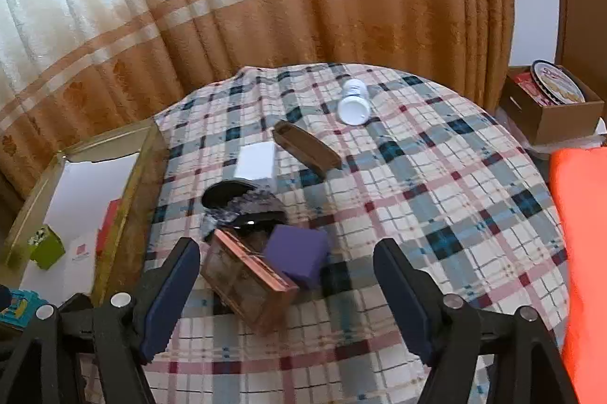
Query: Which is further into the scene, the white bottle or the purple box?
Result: The white bottle
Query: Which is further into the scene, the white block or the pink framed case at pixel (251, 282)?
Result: The white block
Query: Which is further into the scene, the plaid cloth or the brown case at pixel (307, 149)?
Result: The brown case
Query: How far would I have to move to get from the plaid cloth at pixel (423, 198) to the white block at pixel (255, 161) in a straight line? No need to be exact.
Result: Roughly 15 cm
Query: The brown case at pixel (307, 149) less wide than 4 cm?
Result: Yep
